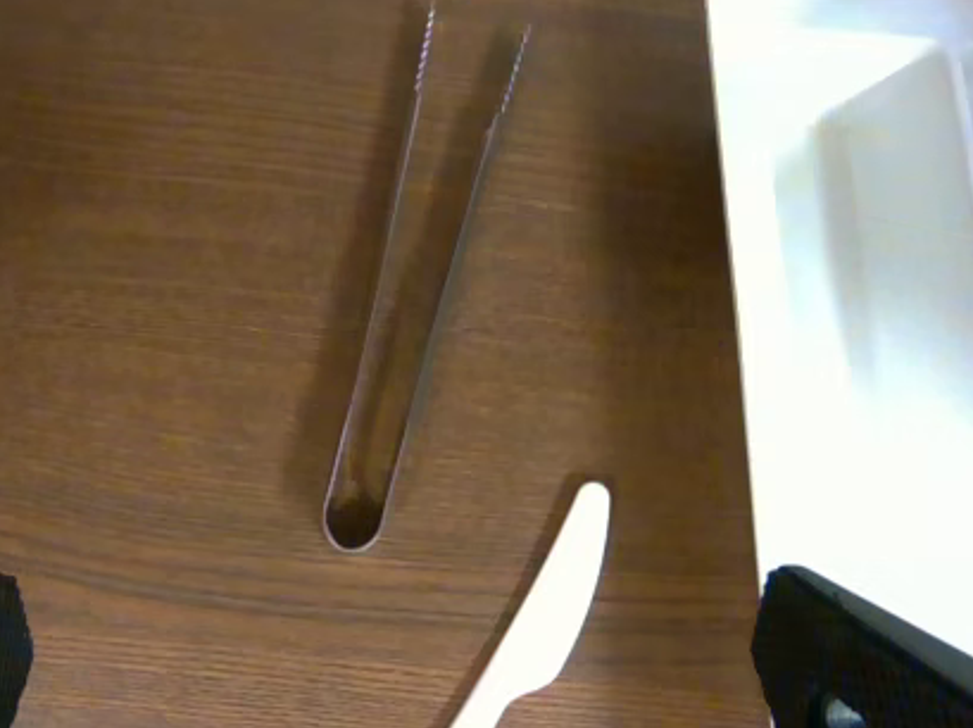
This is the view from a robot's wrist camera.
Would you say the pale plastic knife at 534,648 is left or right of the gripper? My answer: right.
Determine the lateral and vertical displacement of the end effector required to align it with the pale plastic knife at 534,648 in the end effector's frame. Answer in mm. You'd move 49 millimeters right and 147 millimeters down.
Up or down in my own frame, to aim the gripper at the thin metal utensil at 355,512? The gripper should go down.
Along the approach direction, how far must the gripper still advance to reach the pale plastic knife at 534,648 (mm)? 127 millimeters in the pointing direction.
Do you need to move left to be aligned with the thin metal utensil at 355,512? yes
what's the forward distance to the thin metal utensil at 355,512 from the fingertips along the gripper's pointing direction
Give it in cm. About 15.8 centimeters.
